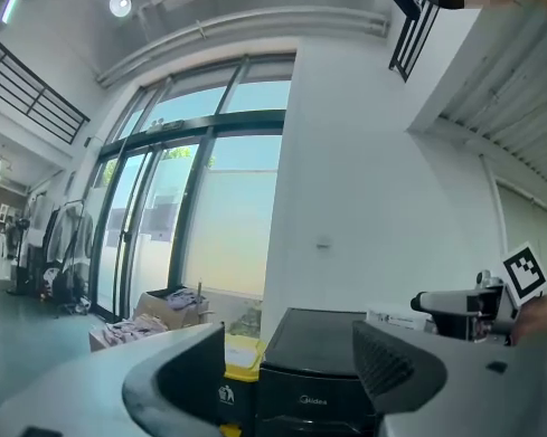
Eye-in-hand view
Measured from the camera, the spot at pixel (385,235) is 40.9 inches away.
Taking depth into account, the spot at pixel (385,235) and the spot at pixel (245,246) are 45.2 inches apart.
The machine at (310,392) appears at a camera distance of 7.8 inches.
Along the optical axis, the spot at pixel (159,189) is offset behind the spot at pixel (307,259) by 31.9 inches.
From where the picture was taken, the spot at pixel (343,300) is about 38.1 inches away.
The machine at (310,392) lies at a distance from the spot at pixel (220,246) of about 57.5 inches.
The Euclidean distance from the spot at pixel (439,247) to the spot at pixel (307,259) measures 41.8 inches.
